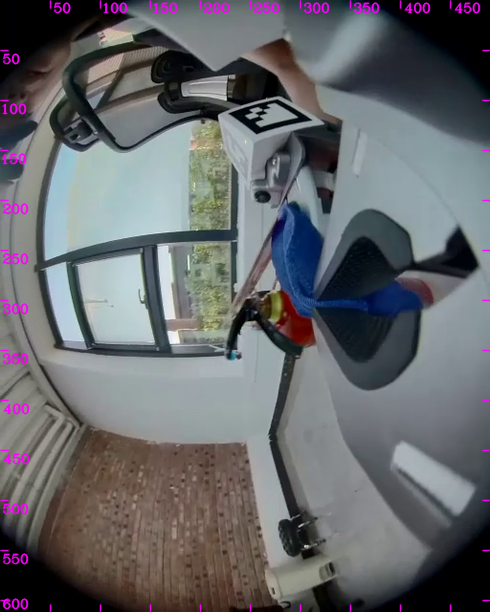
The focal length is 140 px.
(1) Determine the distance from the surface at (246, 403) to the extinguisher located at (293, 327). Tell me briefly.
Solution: Close to 46.2 inches.
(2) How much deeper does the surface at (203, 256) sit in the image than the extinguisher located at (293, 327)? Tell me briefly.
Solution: Around 33.9 inches, I think.
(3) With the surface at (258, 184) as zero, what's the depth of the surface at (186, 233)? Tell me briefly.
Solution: About 29.4 inches.
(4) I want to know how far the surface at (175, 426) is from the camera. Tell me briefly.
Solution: Roughly 43.8 inches from the viewpoint.
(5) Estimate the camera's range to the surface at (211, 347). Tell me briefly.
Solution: Close to 48.5 inches.
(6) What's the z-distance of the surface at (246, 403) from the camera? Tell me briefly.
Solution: Approximately 42.3 inches.
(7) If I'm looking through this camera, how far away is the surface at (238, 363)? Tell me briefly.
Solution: It's roughly 40.3 inches from the lens.
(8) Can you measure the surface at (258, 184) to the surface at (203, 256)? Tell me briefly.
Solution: That's roughly 39.3 inches.
